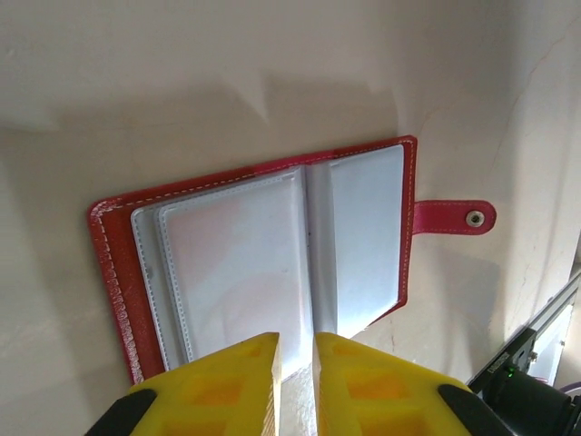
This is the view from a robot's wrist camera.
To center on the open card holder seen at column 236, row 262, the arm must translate left.
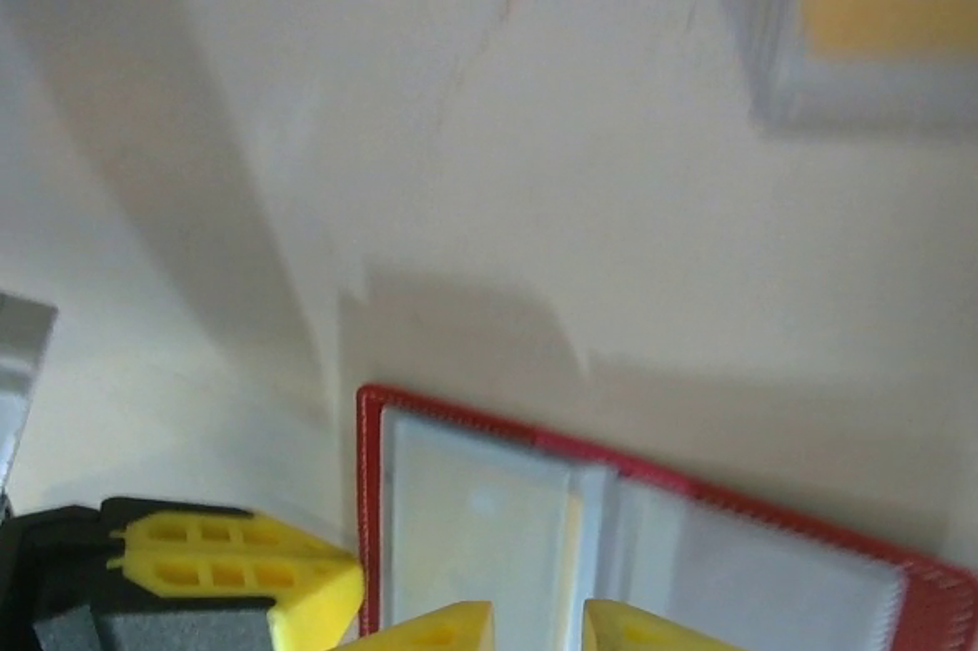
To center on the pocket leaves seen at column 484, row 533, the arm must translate left.
